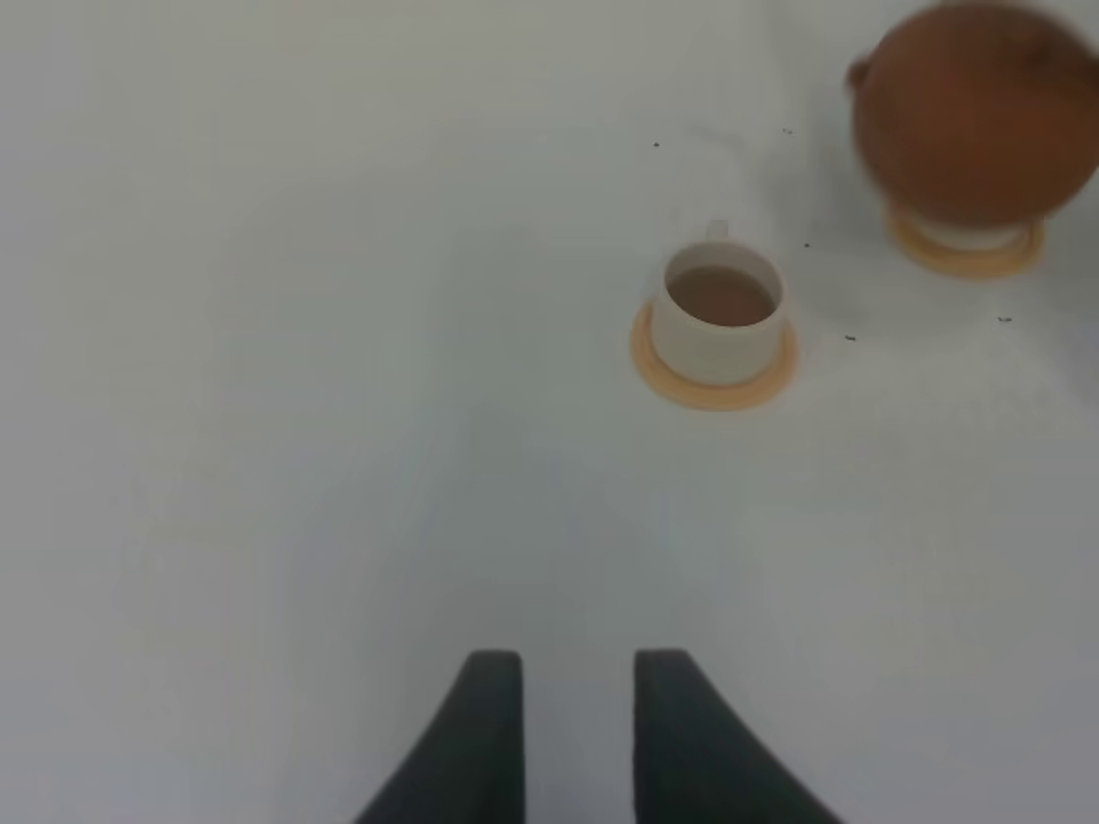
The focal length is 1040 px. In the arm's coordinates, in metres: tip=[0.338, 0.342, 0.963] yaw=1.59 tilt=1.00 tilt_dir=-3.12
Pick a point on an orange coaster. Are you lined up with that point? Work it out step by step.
Orange coaster: at (718, 399)
Going straight down, the gripper lands: below the picture
Gap right in the picture ≈ 0.058 m
Gap up in the picture ≈ 0.181 m
Picture right, in the arm's axes = (cos(yaw), sin(yaw)) = (cos(1.59), sin(1.59)) = (-0.019, 1.000)
Picture up, in the arm's axes = (-sin(yaw), cos(yaw)) = (-1.000, -0.019)
Move = gap right * picture right + gap up * picture up = 0.058 * (-0.019, 1.000) + 0.181 * (-1.000, -0.019) = (-0.182, 0.055) m
Goal = tip + move = (0.338, 0.342) + (-0.182, 0.055) = (0.156, 0.397) m
Distance to move = sqrt((-0.182)^2 + 0.055^2) = 0.190 m
Lined up (within 0.02 m)? 0.190 >= 0.02, so no
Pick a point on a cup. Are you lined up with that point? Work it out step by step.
Cup: at (704, 352)
Going straight down, the gripper lands: below the picture
Gap right in the picture ≈ 0.052 m
Gap up in the picture ≈ 0.186 m
Picture right, in the arm's axes = (cos(yaw), sin(yaw)) = (cos(1.59), sin(1.59)) = (-0.019, 1.000)
Picture up, in the arm's axes = (-sin(yaw), cos(yaw)) = (-1.000, -0.019)
Move = gap right * picture right + gap up * picture up = 0.052 * (-0.019, 1.000) + 0.186 * (-1.000, -0.019) = (-0.187, 0.048) m
Goal = tip + move = (0.338, 0.342) + (-0.187, 0.048) = (0.151, 0.390) m
Distance to move = sqrt((-0.187)^2 + 0.048^2) = 0.193 m
Lined up (within 0.02 m)? 0.193 >= 0.02, so no
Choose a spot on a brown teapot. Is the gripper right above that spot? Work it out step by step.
Brown teapot: at (983, 124)
Going straight down, the gripper lands: below the picture
Gap right in the picture ≈ 0.144 m
Gap up in the picture ≈ 0.239 m
Picture right, in the arm's axes = (cos(yaw), sin(yaw)) = (cos(1.59), sin(1.59)) = (-0.019, 1.000)
Picture up, in the arm's axes = (-sin(yaw), cos(yaw)) = (-1.000, -0.019)
Move = gap right * picture right + gap up * picture up = 0.144 * (-0.019, 1.000) + 0.239 * (-1.000, -0.019) = (-0.242, 0.139) m
Goal = tip + move = (0.338, 0.342) + (-0.242, 0.139) = (0.096, 0.481) m
Distance to move = sqrt((-0.242)^2 + 0.139^2) = 0.279 m
Lined up (within 0.02 m)? 0.279 >= 0.02, so no
